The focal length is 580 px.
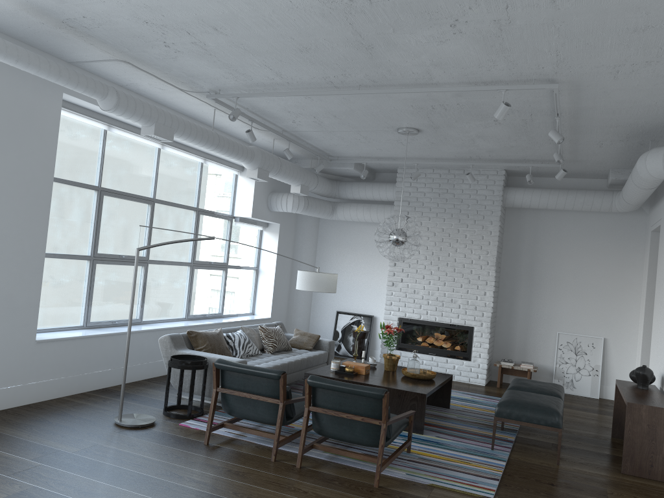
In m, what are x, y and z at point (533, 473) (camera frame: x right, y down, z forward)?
(1.67, 1.86, 4.75)

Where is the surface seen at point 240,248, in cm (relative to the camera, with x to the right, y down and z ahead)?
(-669, -7, 4225)

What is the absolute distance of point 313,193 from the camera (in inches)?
394

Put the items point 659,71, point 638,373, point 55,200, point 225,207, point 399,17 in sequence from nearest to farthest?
point 399,17 → point 659,71 → point 638,373 → point 55,200 → point 225,207

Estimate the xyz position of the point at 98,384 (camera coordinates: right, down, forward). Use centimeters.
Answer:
(-248, 145, 612)

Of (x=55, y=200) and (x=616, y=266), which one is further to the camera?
(x=55, y=200)

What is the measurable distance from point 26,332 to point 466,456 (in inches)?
162

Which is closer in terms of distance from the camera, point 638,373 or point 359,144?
point 638,373

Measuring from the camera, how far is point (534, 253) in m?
8.89

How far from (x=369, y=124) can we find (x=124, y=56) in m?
2.79

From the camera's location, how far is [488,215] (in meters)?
8.61

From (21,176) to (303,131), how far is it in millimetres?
3424

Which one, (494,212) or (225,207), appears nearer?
(494,212)

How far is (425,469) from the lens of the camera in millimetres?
4560

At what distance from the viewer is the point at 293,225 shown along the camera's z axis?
10071 millimetres

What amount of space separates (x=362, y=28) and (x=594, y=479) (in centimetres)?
403

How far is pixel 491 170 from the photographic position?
8644mm

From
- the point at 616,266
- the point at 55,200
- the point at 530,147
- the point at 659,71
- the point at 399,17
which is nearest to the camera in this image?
the point at 399,17

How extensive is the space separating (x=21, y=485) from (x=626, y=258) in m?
7.98

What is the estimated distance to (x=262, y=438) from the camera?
4.95 m

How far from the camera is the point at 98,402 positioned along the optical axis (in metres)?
5.62

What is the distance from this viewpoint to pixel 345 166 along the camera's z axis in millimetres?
9053

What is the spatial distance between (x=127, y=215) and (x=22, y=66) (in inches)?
764
